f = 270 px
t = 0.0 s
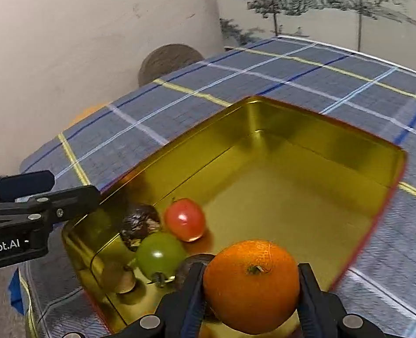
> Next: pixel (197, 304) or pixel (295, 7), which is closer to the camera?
Pixel (197, 304).
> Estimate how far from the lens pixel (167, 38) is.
157.5 centimeters.
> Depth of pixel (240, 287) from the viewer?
8.9 centimeters.
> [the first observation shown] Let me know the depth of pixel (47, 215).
12.4 centimeters.
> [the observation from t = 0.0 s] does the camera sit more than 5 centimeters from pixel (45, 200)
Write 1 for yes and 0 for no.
1
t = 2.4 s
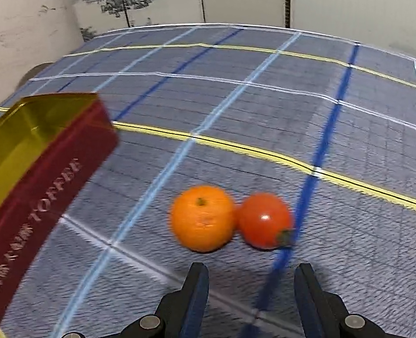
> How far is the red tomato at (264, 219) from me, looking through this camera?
13.2 centimeters.
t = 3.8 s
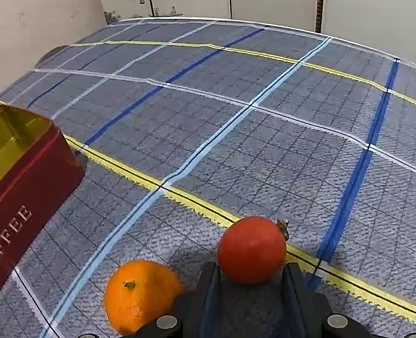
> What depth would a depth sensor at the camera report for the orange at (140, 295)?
9.6 centimeters.
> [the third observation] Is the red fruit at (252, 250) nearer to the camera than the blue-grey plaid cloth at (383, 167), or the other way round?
The red fruit.
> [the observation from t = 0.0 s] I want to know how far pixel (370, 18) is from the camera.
79.8 centimeters.
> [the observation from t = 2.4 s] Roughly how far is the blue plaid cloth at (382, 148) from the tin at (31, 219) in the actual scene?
27.8 centimeters.
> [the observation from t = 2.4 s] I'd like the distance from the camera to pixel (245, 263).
14.0 centimeters.
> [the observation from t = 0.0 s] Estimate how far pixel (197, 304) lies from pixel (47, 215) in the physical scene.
9.2 centimeters.
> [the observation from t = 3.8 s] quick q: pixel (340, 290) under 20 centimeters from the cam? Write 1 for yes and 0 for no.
1
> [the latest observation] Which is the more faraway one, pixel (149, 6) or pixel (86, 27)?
Pixel (86, 27).
